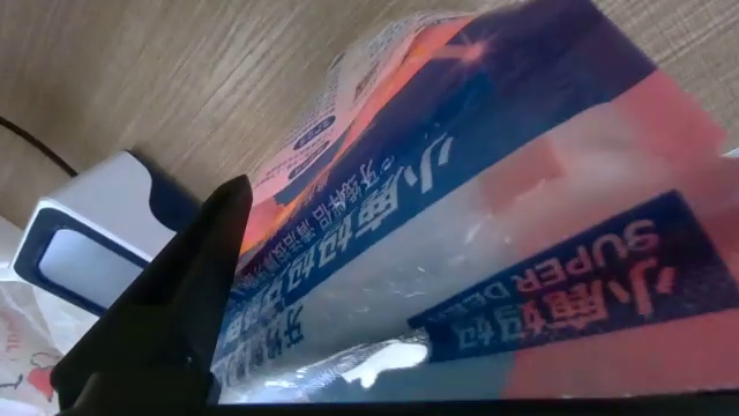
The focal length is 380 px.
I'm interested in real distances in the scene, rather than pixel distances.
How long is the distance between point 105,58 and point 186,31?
0.06m

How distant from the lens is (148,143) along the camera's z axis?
22.9 centimetres

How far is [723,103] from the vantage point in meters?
0.15

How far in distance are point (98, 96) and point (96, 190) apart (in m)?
0.06

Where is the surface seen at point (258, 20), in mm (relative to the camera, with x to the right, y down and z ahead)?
(-53, -89, 180)

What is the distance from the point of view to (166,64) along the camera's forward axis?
0.20m

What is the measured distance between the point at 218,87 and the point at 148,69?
43 mm

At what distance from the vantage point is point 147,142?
0.752 ft

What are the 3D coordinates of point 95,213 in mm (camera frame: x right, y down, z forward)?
(-153, 4, 209)

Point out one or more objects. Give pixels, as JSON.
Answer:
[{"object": "packet", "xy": [462, 231]}]

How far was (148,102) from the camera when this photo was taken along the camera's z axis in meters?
0.21

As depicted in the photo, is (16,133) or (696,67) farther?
(16,133)

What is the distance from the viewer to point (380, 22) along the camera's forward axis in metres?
0.17

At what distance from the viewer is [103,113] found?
0.744 feet

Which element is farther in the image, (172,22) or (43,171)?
(43,171)

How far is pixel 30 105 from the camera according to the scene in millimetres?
237

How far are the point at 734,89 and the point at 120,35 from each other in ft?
0.94

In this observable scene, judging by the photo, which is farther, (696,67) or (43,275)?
(43,275)
